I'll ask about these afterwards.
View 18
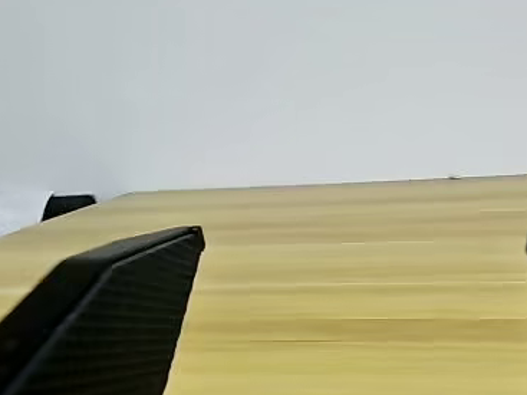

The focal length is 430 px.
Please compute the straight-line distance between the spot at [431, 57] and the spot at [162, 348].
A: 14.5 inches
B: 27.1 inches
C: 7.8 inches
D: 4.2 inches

B

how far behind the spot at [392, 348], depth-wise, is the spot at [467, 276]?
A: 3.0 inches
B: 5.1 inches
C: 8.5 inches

A

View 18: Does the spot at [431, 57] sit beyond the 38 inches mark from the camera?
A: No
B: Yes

A

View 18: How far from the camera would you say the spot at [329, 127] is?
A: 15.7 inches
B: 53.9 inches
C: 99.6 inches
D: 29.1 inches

D

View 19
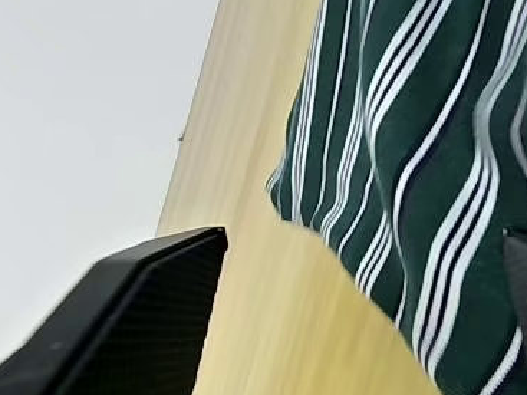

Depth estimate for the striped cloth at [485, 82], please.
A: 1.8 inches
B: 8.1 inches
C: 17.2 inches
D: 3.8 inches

D

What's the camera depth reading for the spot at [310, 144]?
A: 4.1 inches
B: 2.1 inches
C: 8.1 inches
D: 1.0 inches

C

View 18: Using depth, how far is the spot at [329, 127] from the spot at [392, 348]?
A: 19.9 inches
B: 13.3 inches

A

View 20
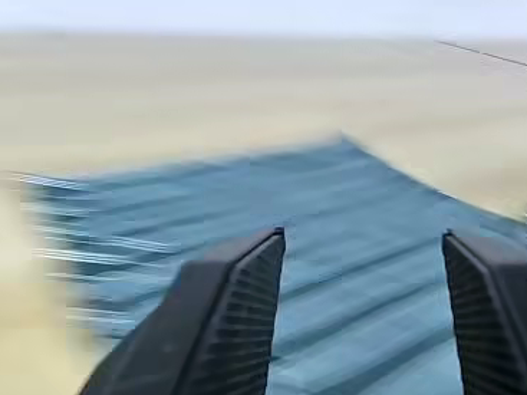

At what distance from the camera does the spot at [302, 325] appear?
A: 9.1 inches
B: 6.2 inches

A

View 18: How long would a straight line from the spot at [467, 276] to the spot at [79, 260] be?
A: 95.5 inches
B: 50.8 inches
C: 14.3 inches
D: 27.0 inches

C

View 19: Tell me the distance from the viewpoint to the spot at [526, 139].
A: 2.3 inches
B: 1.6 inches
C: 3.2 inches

C

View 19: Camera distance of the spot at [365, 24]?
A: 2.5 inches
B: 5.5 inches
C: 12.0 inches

B

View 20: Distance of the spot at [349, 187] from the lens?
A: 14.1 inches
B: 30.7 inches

A

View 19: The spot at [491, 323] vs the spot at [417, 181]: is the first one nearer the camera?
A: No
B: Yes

B

